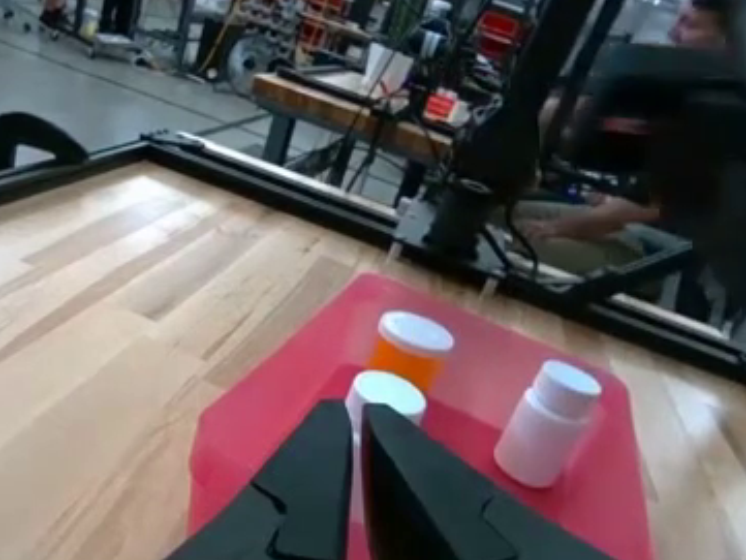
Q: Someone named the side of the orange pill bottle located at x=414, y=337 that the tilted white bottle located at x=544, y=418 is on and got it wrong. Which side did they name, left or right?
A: left
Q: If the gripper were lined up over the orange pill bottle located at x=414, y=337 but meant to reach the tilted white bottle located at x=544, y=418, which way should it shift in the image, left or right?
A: right
